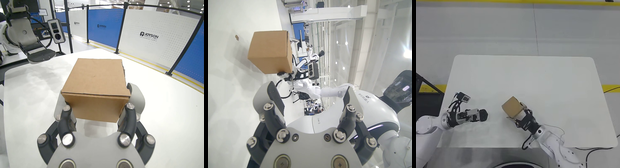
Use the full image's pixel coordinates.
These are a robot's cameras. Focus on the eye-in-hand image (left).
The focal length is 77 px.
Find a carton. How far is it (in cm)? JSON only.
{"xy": [95, 89], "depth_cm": 9.1}
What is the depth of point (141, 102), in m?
0.082
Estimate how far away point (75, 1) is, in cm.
315.4
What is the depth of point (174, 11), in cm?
100.9
